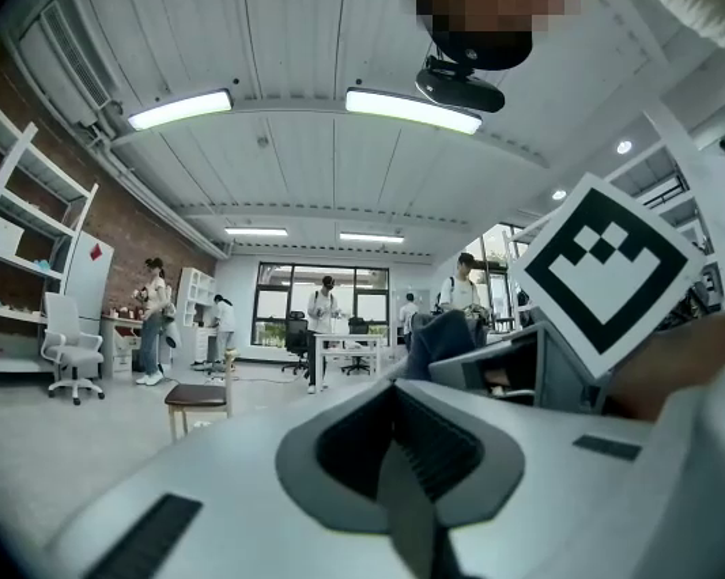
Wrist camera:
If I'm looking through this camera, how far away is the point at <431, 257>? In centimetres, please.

546.6 cm

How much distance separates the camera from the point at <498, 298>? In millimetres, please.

5819 mm

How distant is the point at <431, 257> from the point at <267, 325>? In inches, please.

184.8 in

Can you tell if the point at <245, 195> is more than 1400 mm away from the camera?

yes

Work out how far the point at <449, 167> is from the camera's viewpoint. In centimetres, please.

230.8 cm

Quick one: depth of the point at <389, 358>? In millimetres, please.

4841 mm

